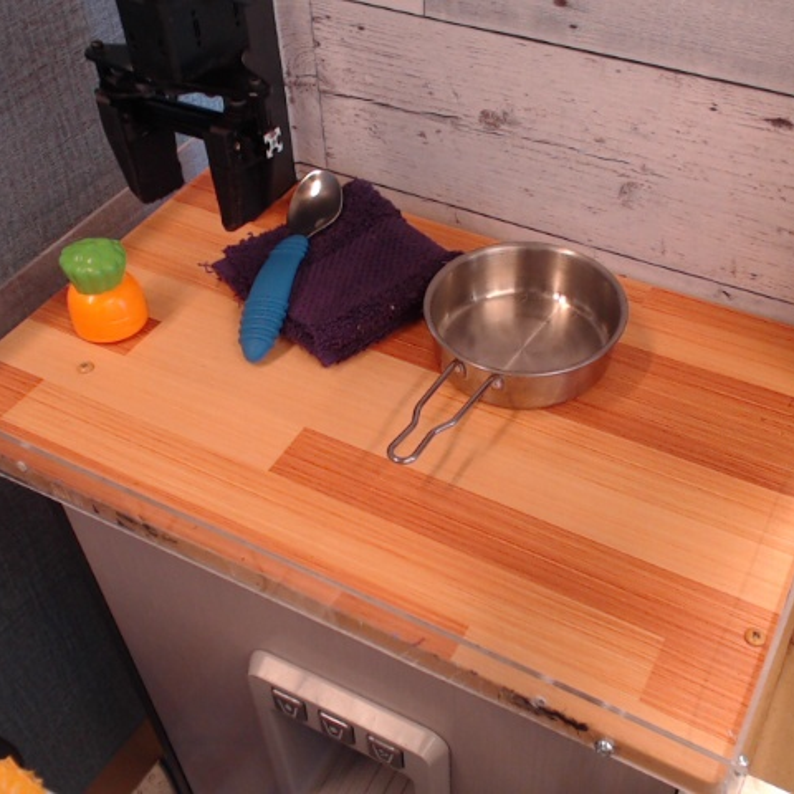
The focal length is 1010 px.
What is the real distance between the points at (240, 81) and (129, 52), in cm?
5.0
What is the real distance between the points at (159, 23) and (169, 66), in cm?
1.7
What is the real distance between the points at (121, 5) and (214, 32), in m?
0.04
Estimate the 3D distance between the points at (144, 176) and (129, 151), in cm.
1.5
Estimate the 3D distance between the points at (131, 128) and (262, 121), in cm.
7.6
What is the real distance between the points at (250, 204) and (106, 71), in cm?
8.8
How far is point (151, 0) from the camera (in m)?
0.39
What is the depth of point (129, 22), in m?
0.41
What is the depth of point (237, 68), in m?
0.42
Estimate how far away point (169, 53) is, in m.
0.41
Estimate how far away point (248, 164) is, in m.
0.43
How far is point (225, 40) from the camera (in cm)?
42.7
